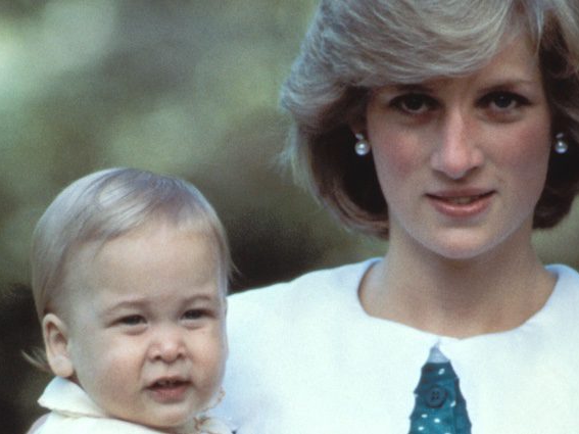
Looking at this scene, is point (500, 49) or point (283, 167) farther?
point (283, 167)

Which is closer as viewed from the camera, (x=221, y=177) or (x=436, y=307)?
(x=436, y=307)

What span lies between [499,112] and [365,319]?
0.69 meters

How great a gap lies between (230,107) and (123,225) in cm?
327

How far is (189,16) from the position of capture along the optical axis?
35.1ft

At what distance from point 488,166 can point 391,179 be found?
1.03ft

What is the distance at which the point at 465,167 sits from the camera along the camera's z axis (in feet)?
25.1

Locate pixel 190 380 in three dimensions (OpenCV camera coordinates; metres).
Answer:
(-0.18, 0.29, 7.30)

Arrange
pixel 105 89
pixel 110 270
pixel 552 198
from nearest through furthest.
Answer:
1. pixel 110 270
2. pixel 552 198
3. pixel 105 89

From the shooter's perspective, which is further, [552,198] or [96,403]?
[552,198]

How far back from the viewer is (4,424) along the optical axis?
35.2 ft

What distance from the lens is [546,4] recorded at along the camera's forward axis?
7.86 m

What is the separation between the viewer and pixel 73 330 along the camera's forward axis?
7335mm

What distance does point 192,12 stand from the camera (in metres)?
10.7

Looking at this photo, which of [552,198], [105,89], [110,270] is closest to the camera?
[110,270]

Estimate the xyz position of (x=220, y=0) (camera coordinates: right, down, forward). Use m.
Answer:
(-0.18, -0.57, 10.74)

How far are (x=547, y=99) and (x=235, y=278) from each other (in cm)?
293

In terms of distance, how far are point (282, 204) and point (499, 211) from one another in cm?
294

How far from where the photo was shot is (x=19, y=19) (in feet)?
34.0

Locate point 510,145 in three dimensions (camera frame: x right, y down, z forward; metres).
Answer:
(0.42, -0.14, 7.77)

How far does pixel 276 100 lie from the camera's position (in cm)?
1041

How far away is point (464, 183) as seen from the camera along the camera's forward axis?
771 centimetres

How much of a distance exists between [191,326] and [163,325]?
0.09 metres
